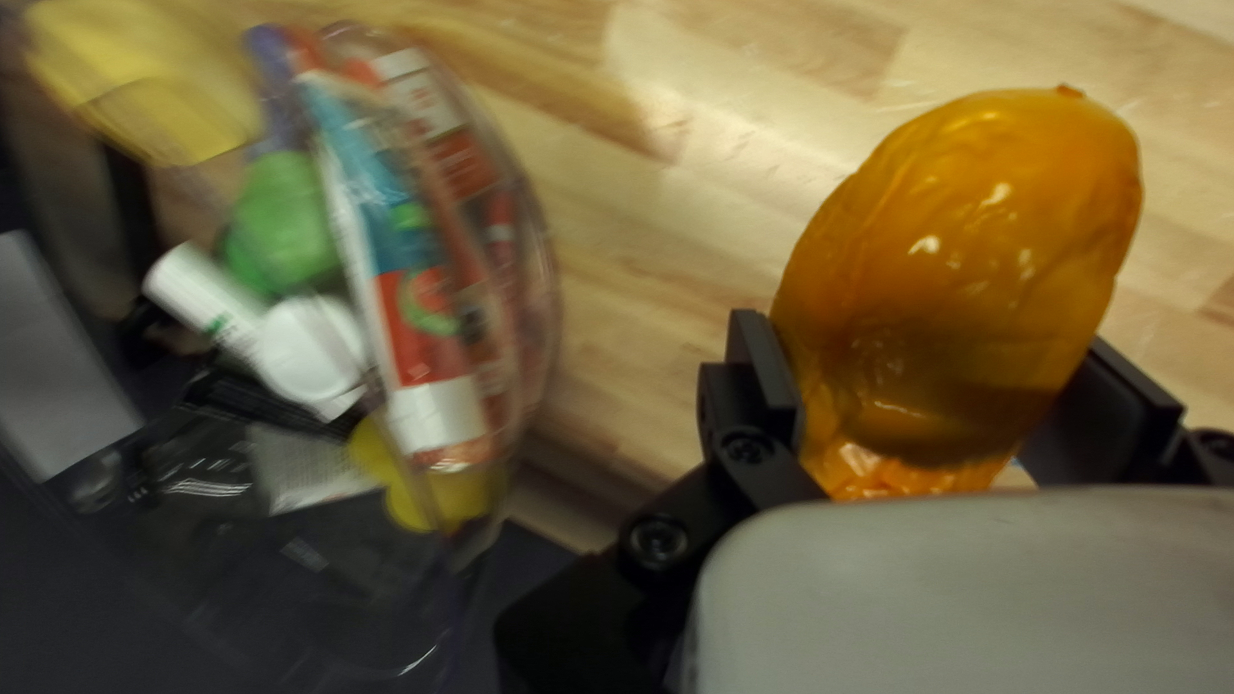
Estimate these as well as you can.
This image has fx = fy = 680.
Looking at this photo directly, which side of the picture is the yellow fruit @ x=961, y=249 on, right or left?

Right.

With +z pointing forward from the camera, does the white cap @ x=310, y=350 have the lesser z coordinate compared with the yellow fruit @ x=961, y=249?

No.

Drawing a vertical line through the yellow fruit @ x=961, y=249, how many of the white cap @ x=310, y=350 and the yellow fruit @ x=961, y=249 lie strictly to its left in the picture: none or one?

One.

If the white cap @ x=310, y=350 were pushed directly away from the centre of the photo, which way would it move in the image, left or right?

Left.

